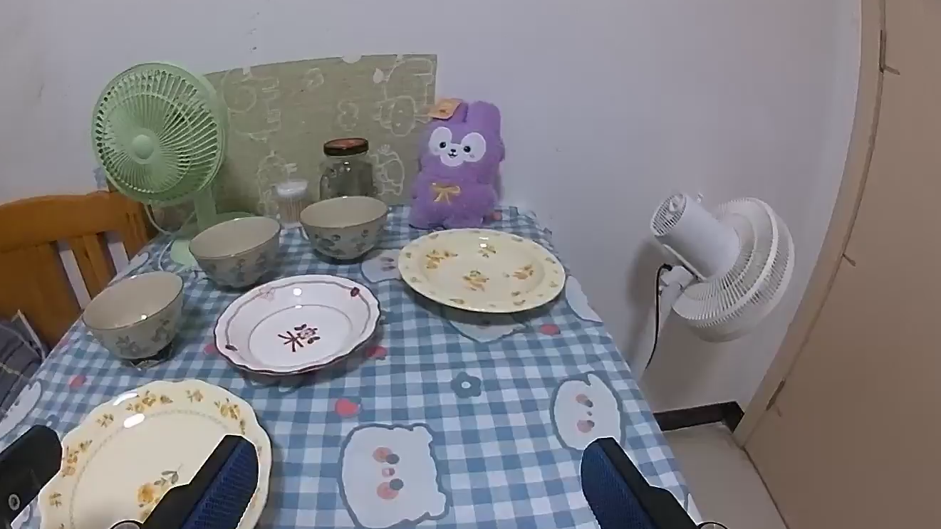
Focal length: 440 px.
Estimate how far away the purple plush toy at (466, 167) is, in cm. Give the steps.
Physical size ≈ 12.3 cm
Edges: (420, 159), (497, 173)
Size in pixels = sqrt((497 - 420)^2 + (173 - 159)^2) = 78 px
Depth = focal length * physical size / size in pixels = 440 * 12.3 / 78 = 69.4 cm
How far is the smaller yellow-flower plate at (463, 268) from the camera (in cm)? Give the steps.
Physical size ≈ 20.5 cm
Edges: (398, 266), (565, 275)
Size in pixels = sqrt((565 - 398)^2 + (275 - 266)^2) = 167 px
Depth = focal length * physical size / size in pixels = 440 * 20.5 / 167 = 54.0 cm
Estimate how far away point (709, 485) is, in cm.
104.6
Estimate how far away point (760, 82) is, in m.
0.611
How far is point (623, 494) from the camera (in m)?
0.083
